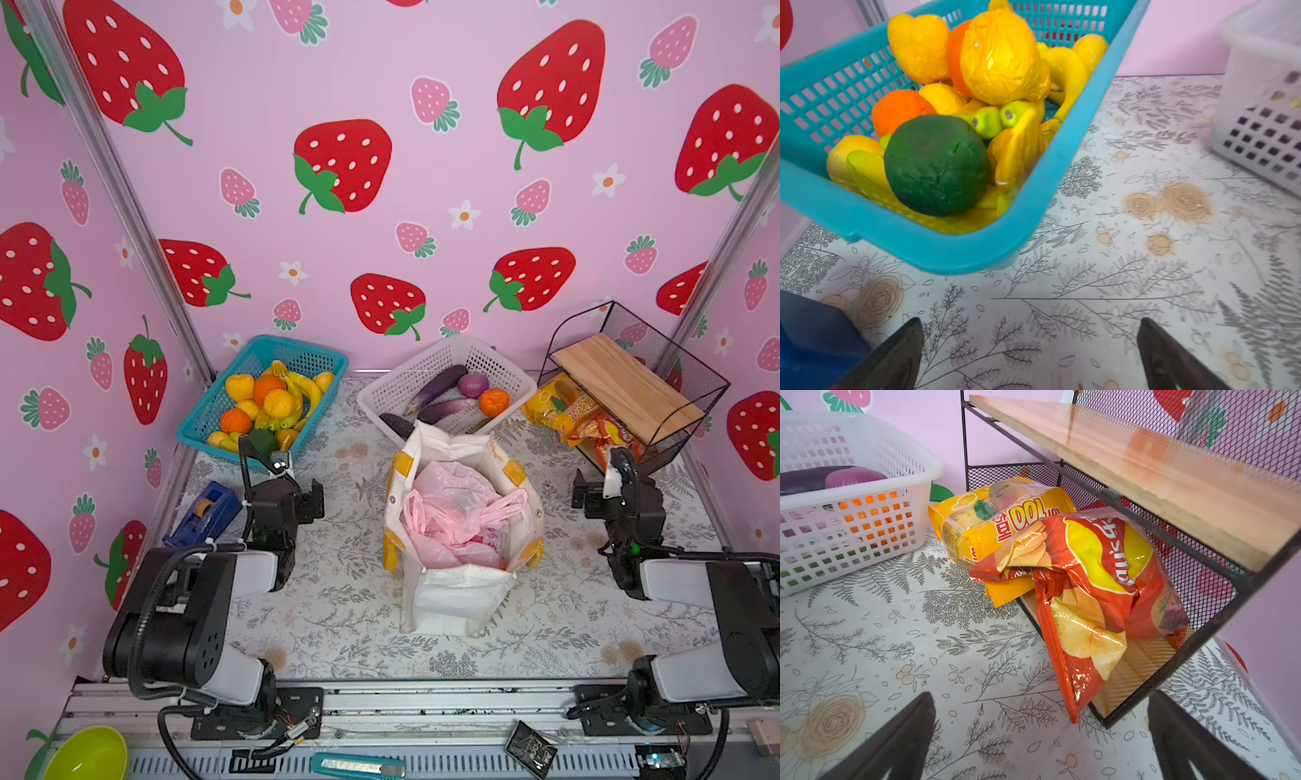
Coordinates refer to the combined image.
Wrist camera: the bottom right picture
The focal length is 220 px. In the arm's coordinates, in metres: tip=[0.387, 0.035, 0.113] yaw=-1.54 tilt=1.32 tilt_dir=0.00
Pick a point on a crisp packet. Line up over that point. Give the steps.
Crisp packet: at (1097, 592)
Going straight down, the gripper lands at: (1020, 763)
Offset right in the picture ≈ 0.036 m
Offset up in the picture ≈ 0.062 m
Picture right, in the arm's axes = (cos(yaw), sin(yaw)) = (cos(-1.54), sin(-1.54)) = (0.031, -1.000)
Picture up, in the arm's axes = (-sin(yaw), cos(yaw)) = (1.000, 0.031)
Move = offset right * picture right + offset up * picture up = 0.036 * (0.031, -1.000) + 0.062 * (1.000, 0.031) = (0.063, -0.034) m
New position = tip + move = (0.387, 0.035) + (0.063, -0.034) = (0.450, 0.001) m
Distance to move = sqrt(0.063^2 + (-0.034)^2) = 0.072 m
Lined up before the move (within 0.02 m)? 0.072 >= 0.02, so no
